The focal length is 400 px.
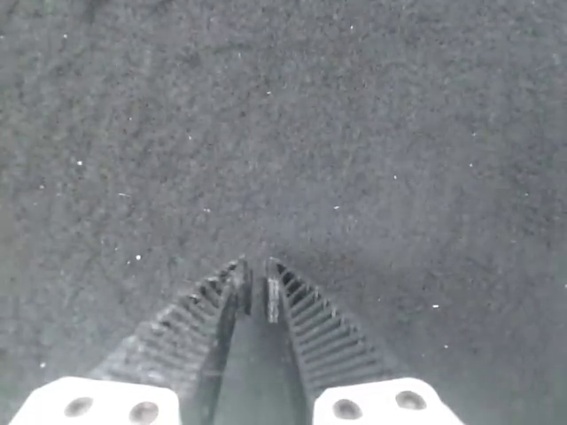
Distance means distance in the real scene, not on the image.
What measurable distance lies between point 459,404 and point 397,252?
5.6 centimetres

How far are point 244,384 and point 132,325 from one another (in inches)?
1.66

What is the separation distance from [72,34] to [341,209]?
4.46 inches

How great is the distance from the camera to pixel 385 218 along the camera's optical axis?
140 mm

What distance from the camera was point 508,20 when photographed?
0.494 ft

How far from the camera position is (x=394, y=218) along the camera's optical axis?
14.1cm

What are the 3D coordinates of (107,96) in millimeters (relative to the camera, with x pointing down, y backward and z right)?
(-40, -137, -63)

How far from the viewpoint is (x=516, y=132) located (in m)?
0.149

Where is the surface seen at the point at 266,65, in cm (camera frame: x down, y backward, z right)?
(-5.3, -14.4, -0.9)

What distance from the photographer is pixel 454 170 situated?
14.5 centimetres

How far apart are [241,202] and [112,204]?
43 millimetres

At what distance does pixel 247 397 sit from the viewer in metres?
0.134

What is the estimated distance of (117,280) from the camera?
0.436 ft

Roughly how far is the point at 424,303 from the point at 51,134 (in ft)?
0.458

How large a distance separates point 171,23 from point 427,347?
14.5 cm

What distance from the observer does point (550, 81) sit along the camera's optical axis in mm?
150

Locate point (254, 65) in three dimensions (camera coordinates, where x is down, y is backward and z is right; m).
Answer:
(-0.053, -0.144, -0.013)

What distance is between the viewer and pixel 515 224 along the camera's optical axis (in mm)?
146
